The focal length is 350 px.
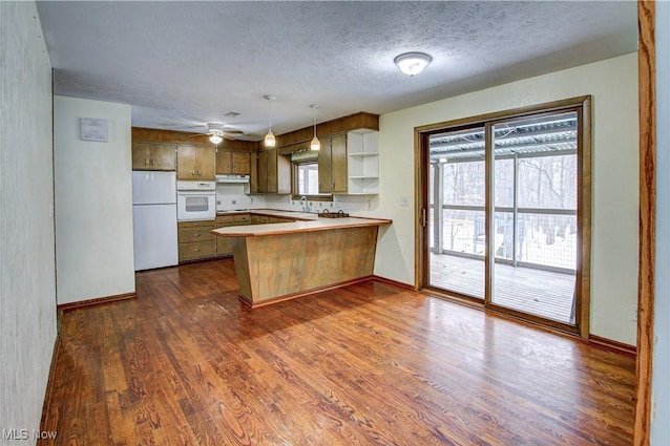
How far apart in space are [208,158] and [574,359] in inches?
242

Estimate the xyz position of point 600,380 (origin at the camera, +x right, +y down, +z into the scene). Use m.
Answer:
(1.86, 1.11, 2.45)

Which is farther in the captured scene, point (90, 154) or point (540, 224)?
point (540, 224)

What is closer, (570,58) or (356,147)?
(570,58)

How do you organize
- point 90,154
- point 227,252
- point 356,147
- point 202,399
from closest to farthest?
point 202,399 → point 90,154 → point 356,147 → point 227,252

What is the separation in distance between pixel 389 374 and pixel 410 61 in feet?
8.02

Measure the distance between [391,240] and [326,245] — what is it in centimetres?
99

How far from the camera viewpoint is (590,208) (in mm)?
3051

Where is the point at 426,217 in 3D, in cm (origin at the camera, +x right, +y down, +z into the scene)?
(122, -7, 464)

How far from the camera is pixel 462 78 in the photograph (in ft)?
11.2

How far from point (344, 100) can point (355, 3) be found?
2.10 metres

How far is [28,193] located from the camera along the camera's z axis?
1.85m

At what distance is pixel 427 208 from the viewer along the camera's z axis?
4637mm

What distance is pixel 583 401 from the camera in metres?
2.20

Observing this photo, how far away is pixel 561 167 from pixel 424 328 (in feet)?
9.43

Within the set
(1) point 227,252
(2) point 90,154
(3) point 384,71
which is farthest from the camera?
(1) point 227,252

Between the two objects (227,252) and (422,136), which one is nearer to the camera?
(422,136)

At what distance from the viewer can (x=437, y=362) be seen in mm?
2704

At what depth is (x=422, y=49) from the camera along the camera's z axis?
2.73 m

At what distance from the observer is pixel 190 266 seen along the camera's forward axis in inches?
244

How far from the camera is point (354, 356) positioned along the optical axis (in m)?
2.81

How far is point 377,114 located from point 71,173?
3.83 m

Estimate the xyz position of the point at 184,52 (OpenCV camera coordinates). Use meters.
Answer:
(-1.20, -1.36, 2.79)
